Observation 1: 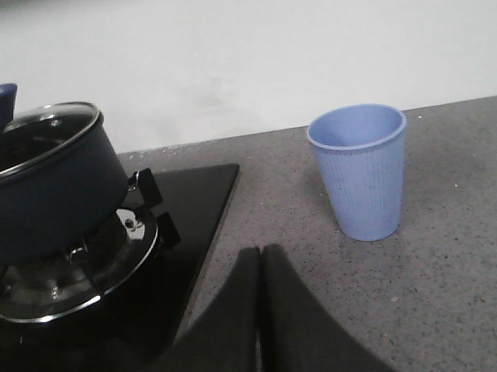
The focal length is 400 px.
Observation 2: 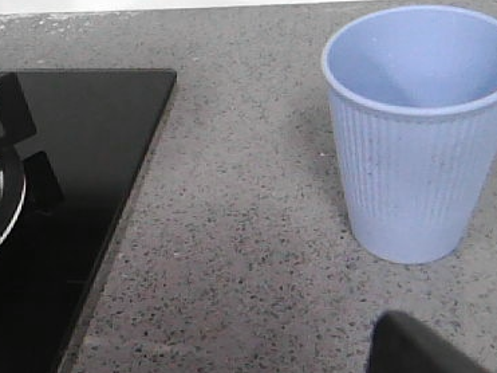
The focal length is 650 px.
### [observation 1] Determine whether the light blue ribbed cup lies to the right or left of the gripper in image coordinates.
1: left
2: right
2: right

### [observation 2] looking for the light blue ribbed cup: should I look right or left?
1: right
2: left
1: right

